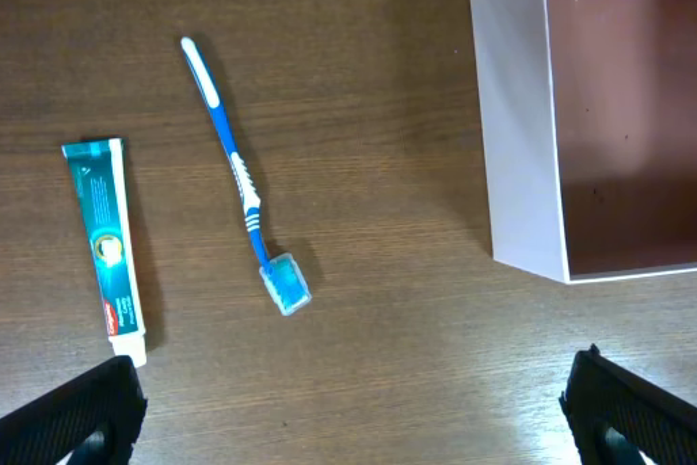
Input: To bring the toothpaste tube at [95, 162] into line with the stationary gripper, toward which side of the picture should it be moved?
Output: right
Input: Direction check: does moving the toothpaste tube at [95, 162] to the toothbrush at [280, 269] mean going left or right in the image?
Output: right
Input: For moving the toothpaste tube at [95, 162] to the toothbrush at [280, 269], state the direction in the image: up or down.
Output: down
